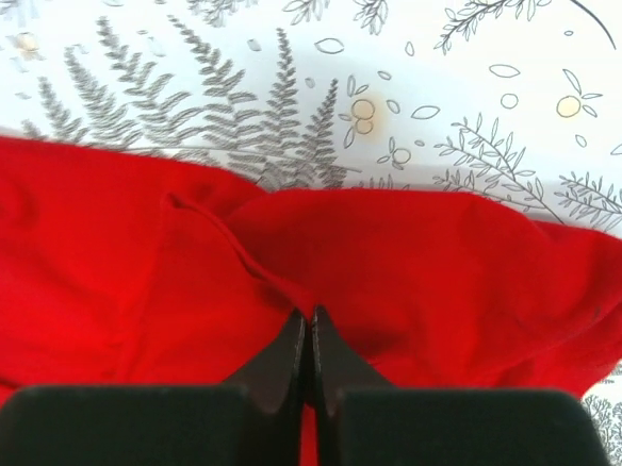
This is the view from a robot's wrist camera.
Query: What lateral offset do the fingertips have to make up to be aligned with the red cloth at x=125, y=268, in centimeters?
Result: 8.5cm left
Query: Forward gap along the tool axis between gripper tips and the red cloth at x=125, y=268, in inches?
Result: 1.5in
